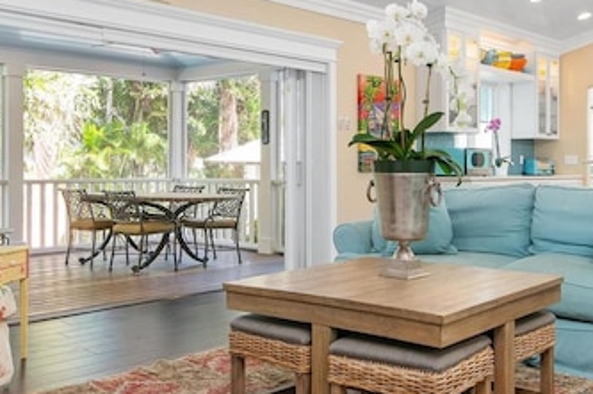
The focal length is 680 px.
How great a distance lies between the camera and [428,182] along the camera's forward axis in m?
2.62

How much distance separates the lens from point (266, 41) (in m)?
5.40

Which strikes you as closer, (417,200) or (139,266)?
(417,200)

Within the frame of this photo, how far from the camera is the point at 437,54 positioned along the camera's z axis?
2.56 meters

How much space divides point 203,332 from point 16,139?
4.67 m

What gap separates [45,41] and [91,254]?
2529 millimetres

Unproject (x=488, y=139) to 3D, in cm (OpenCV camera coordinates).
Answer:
(225, -67, 791)

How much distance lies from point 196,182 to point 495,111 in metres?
4.07

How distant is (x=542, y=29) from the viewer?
26.5 feet

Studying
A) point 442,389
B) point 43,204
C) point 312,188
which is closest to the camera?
point 442,389

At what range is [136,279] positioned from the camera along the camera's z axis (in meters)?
6.35

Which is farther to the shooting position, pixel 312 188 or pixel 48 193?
pixel 48 193

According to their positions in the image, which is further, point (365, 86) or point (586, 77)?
point (586, 77)

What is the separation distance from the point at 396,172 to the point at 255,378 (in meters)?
1.32

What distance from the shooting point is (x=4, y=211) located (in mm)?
7809

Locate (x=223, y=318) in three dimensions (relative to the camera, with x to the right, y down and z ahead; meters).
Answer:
(-0.50, 0.83, 4.73)

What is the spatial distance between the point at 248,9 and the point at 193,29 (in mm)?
610

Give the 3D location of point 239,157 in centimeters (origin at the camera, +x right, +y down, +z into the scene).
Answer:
(-77, -54, 916)

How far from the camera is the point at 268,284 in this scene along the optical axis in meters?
2.56

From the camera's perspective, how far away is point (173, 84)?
30.8 ft

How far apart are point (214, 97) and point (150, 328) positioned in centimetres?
605

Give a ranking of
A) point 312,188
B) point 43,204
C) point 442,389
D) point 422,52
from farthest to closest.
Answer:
point 43,204, point 312,188, point 422,52, point 442,389

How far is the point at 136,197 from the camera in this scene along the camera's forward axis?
22.3 feet
